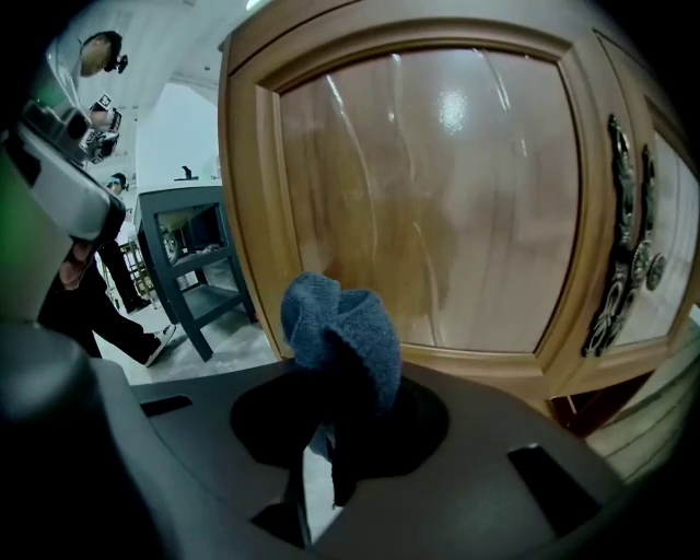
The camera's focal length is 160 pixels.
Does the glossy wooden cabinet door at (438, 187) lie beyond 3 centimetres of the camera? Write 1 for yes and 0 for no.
1
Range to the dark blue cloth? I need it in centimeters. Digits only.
7.3
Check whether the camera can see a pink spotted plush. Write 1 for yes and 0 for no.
0
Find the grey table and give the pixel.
(198, 257)
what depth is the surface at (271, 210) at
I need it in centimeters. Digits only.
10.2
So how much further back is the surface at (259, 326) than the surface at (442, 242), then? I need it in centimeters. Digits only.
78.9
